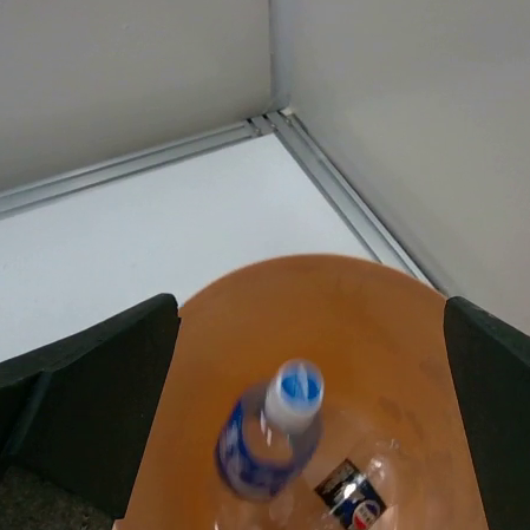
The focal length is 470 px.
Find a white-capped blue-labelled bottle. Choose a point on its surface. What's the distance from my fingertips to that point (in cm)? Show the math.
Where the fingertips would meet: at (308, 306), depth ≈ 14.9 cm
White-capped blue-labelled bottle: at (270, 436), depth ≈ 27.6 cm
Ahead = object depth − fingertip depth = 27.6 − 14.9 = 12.7 cm
Right of the fingertips ≈ -2.8 cm
Down from the fingertips ≈ 9.4 cm
Distance = √(ahead² + right² + down²) = √(12.7² + (-2.8)² + 9.4²) = 16.0 cm
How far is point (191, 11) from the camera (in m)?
0.643
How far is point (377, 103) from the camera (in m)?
0.587
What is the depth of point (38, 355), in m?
0.094
